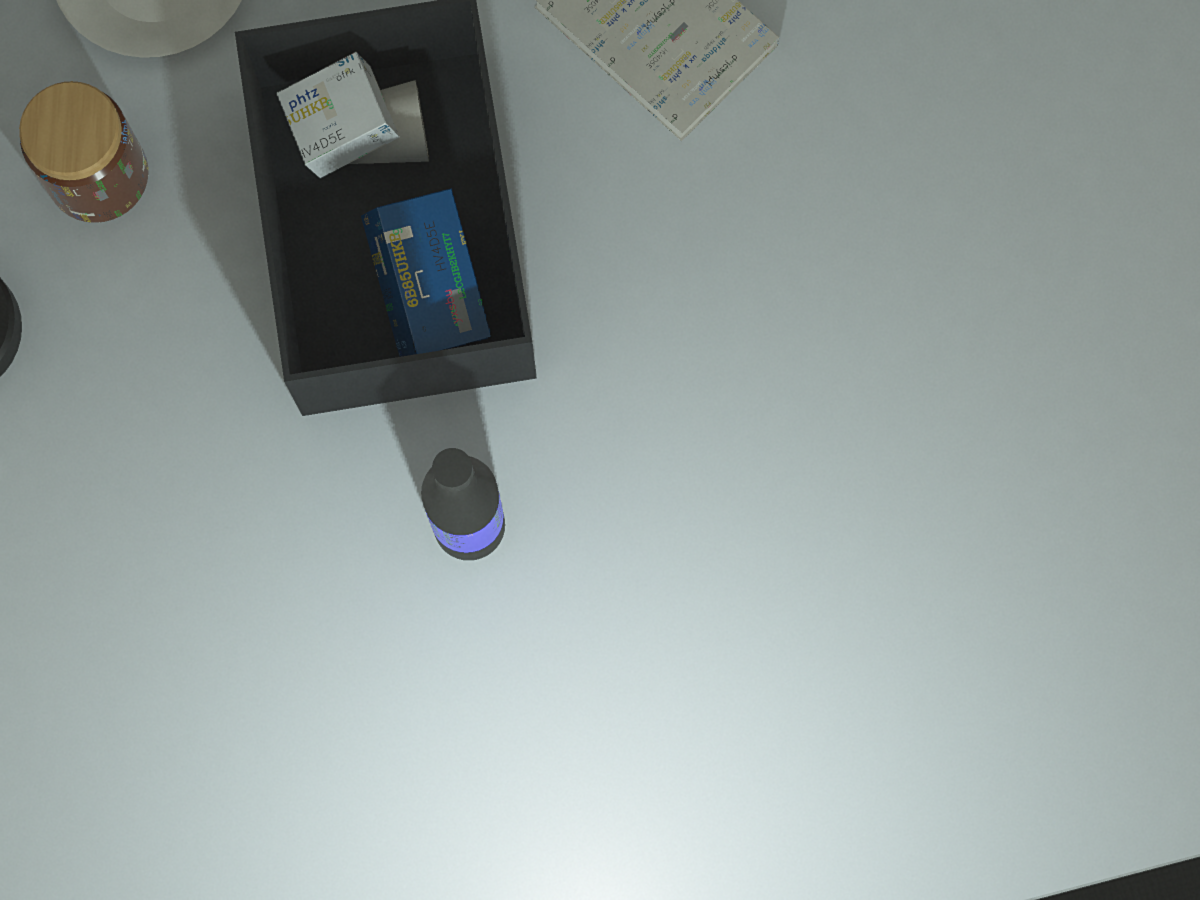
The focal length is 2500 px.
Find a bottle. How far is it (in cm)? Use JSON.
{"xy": [463, 505], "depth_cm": 191.5}
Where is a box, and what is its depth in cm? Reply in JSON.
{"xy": [426, 274], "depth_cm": 203.2}
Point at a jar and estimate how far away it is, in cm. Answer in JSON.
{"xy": [83, 151], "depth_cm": 203.1}
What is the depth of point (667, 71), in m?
2.150
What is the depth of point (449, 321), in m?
2.037
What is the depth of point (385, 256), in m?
2.042
